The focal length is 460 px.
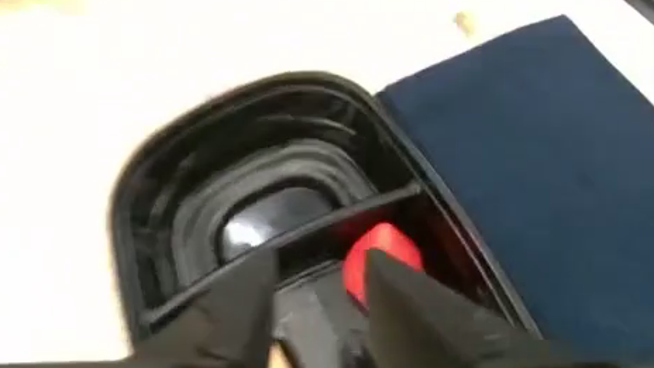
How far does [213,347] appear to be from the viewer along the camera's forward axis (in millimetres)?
60

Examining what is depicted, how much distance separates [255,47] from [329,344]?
0.672 feet

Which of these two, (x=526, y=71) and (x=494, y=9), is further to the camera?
(x=494, y=9)

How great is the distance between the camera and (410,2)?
1.047 ft

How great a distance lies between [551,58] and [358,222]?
5.78 inches

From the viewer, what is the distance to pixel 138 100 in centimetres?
30.7

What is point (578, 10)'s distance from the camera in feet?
0.98

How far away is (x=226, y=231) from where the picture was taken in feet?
0.82

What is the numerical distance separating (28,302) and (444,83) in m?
0.27

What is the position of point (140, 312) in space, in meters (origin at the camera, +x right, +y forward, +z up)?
(-0.084, 0.197, -0.058)

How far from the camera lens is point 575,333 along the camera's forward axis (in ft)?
0.67

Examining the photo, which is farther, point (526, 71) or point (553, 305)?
point (526, 71)

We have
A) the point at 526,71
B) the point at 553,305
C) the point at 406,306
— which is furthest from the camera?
the point at 526,71

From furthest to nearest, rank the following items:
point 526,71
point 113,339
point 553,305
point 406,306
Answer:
1. point 526,71
2. point 113,339
3. point 553,305
4. point 406,306

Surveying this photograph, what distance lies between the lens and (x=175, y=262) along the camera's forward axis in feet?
0.77

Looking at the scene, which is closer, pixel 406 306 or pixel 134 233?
pixel 406 306

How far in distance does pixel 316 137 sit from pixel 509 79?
109 mm

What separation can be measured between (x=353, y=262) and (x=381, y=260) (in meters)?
0.12

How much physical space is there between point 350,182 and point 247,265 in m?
0.16

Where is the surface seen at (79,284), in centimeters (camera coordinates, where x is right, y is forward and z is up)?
(-14.4, 25.1, -5.8)

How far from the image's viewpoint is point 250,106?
0.24 meters

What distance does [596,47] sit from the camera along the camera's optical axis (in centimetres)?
28.5

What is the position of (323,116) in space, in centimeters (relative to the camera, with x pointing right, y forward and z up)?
(-0.3, 24.7, 3.6)
